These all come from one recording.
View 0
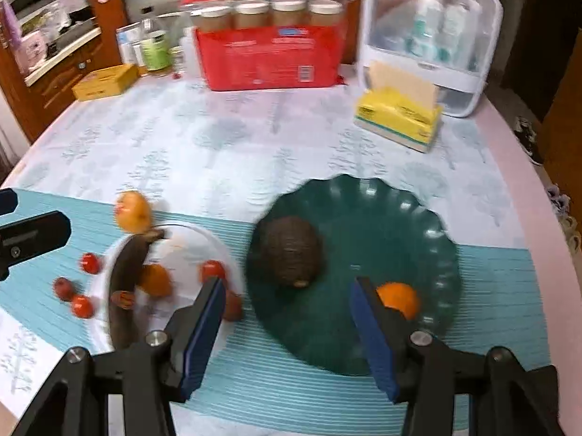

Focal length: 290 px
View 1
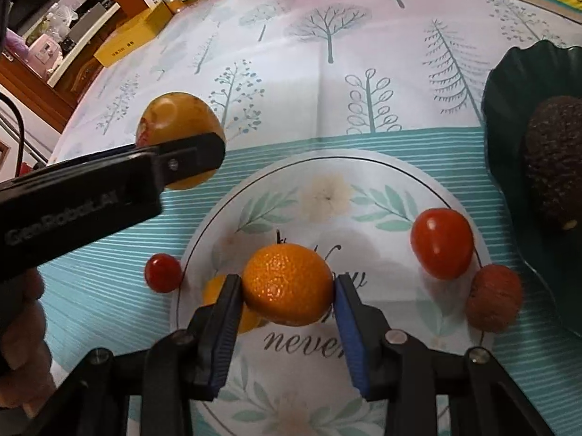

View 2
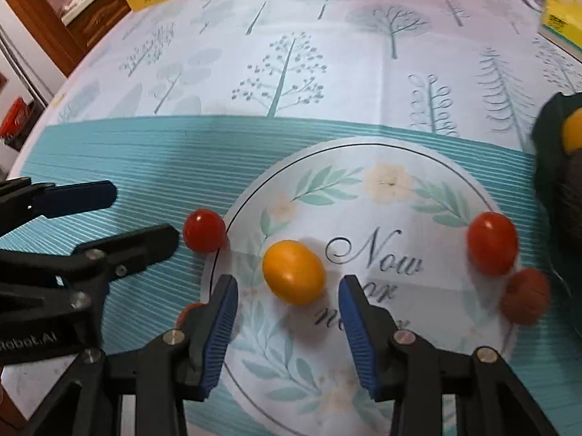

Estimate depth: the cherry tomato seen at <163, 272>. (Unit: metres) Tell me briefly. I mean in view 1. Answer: Around 0.176 m.
